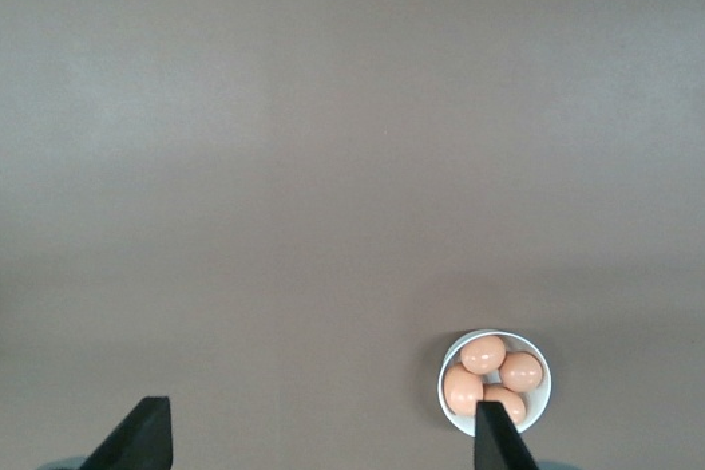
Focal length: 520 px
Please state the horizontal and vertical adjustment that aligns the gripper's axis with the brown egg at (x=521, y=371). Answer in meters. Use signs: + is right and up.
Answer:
(0.178, -0.135)
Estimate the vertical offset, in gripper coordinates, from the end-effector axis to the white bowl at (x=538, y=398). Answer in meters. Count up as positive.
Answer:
-0.167
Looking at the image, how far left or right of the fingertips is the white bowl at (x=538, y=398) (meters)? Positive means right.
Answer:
0.200
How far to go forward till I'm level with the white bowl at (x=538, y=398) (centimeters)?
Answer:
35.8
